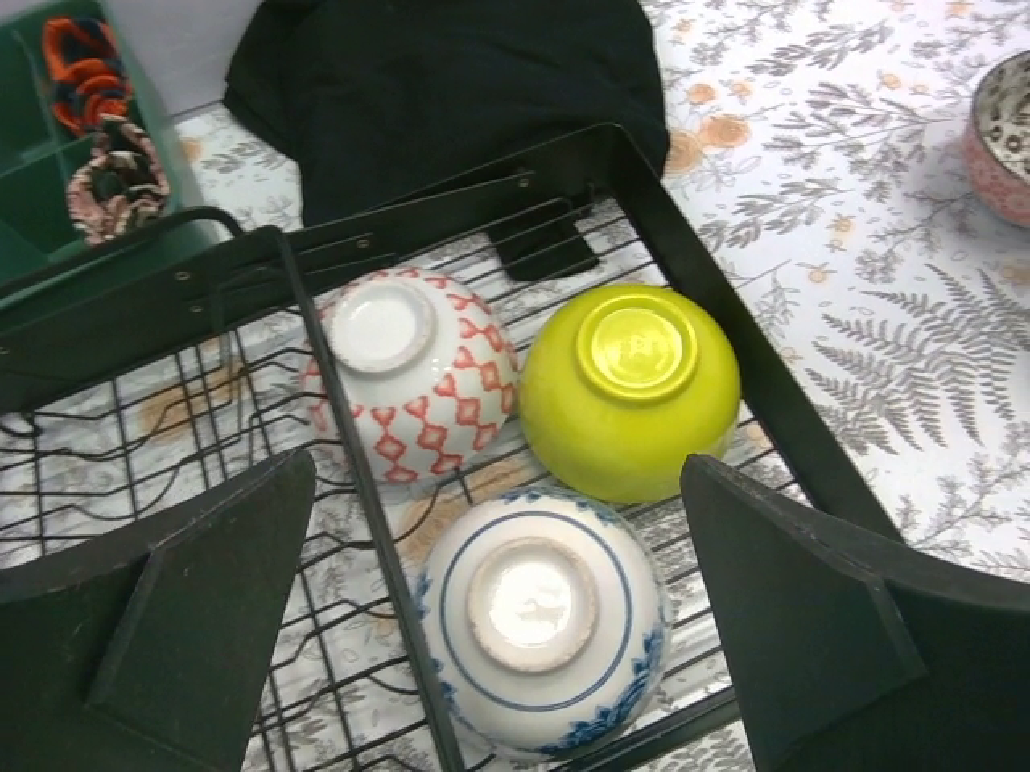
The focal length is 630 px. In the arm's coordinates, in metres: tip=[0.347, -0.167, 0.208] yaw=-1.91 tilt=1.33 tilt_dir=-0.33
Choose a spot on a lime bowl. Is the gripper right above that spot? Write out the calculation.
Lime bowl: pixel (631, 373)
Spot straight below the gripper: (519, 558)
Offset right in the picture ≈ 0.049 m
Offset up in the picture ≈ 0.075 m
Picture right, in the arm's axes = (cos(yaw), sin(yaw)) = (cos(-1.91), sin(-1.91)) = (-0.333, -0.943)
Picture up, in the arm's axes = (-sin(yaw), cos(yaw)) = (0.943, -0.333)
Move = offset right * picture right + offset up * picture up = 0.049 * (-0.333, -0.943) + 0.075 * (0.943, -0.333) = (0.054, -0.071) m
Target = tip + move = (0.347, -0.167) + (0.054, -0.071) = (0.401, -0.238) m
Length of the move = sqrt(0.054^2 + (-0.071)^2) = 0.089 m
Lined up (within 0.02 m)? 0.089 >= 0.02, so no
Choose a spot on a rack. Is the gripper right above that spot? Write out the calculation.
Rack: pixel (131, 422)
Spot straight below the gripper: (519, 558)
Offset right in the picture ≈ -0.228 m
Offset up in the picture ≈ 0.094 m
Picture right, in the arm's axes = (cos(yaw), sin(yaw)) = (cos(-1.91), sin(-1.91)) = (-0.333, -0.943)
Picture up, in the arm's axes = (-sin(yaw), cos(yaw)) = (0.943, -0.333)
Move = offset right * picture right + offset up * picture up = -0.228 * (-0.333, -0.943) + 0.094 * (0.943, -0.333) = (0.165, 0.184) m
Target = tip + move = (0.347, -0.167) + (0.165, 0.184) = (0.512, 0.017) m
Length of the move = sqrt(0.165^2 + 0.184^2) = 0.247 m
Lined up (within 0.02 m)? 0.247 >= 0.02, so no
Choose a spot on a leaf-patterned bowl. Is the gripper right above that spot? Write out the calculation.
Leaf-patterned bowl: pixel (1000, 176)
Spot straight below the gripper: (519, 558)
Offset right in the picture ≈ 0.254 m
Offset up in the picture ≈ 0.197 m
Picture right, in the arm's axes = (cos(yaw), sin(yaw)) = (cos(-1.91), sin(-1.91)) = (-0.333, -0.943)
Picture up, in the arm's axes = (-sin(yaw), cos(yaw)) = (0.943, -0.333)
Move = offset right * picture right + offset up * picture up = 0.254 * (-0.333, -0.943) + 0.197 * (0.943, -0.333) = (0.101, -0.305) m
Target = tip + move = (0.347, -0.167) + (0.101, -0.305) = (0.448, -0.472) m
Length of the move = sqrt(0.101^2 + (-0.305)^2) = 0.321 m
Lined up (within 0.02 m)? 0.321 >= 0.02, so no
